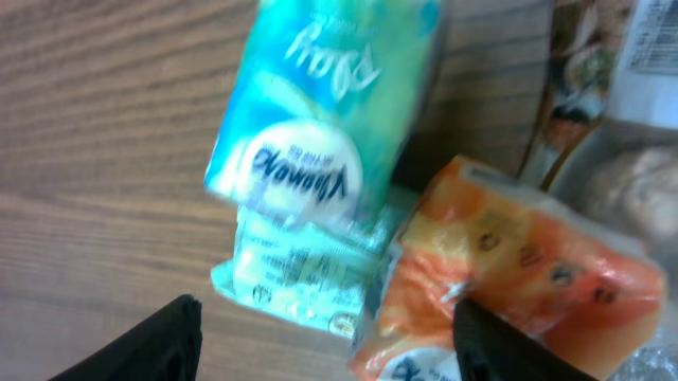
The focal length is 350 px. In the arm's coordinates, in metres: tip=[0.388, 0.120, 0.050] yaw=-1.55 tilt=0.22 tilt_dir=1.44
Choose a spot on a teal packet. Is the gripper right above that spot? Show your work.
Teal packet: at (298, 274)
Going straight down, the gripper lands at: (355, 250)
Gap right in the picture ≈ -0.022 m
Gap up in the picture ≈ -0.014 m
Picture right, in the arm's axes = (cos(yaw), sin(yaw)) = (cos(-1.55), sin(-1.55)) = (0.021, -1.000)
Picture up, in the arm's axes = (-sin(yaw), cos(yaw)) = (1.000, 0.021)
Move = gap right · picture right + gap up · picture up = -0.022 · (0.021, -1.000) + (-0.014) · (1.000, 0.021) = (-0.014, 0.022) m
New position = tip + move = (0.388, 0.120) + (-0.014, 0.022) = (0.374, 0.142) m
Length of the move = √((-0.014)² + 0.022²) = 0.026 m
Lined up (within 0.02 m)? 0.026 ≥ 0.02, so no
